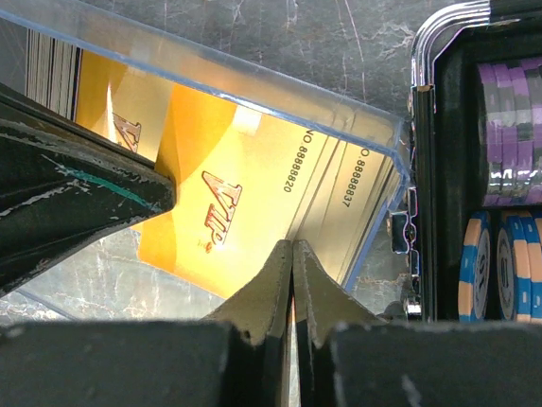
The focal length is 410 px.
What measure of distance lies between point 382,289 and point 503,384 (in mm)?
144

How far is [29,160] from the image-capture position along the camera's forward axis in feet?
0.382

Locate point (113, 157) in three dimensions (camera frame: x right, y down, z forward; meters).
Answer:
(-0.049, -0.015, 0.132)

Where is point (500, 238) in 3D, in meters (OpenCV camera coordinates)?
(0.071, 0.011, 0.121)

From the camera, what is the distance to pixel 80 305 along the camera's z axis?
0.770ft

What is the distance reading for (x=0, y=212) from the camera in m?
0.116

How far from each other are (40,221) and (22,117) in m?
0.033

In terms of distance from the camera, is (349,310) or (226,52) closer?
(349,310)

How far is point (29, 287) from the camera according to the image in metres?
0.244

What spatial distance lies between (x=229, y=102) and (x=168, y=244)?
65 mm

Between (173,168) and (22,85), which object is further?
(22,85)

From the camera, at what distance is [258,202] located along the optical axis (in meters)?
0.149

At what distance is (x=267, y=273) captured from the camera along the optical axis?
0.356ft

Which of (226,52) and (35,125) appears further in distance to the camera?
(226,52)

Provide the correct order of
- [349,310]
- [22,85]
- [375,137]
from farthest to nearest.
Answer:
[22,85] → [375,137] → [349,310]

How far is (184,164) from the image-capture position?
0.501 feet

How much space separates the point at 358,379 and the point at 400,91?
0.129 metres

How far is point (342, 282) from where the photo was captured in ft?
0.502

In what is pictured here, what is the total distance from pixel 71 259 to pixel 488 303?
203 millimetres

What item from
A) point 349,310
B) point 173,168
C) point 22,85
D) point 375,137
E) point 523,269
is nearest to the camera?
point 349,310

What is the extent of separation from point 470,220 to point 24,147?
12.6cm

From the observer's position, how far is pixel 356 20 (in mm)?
139

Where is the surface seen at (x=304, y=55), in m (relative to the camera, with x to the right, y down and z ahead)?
(0.013, -0.055, 0.149)
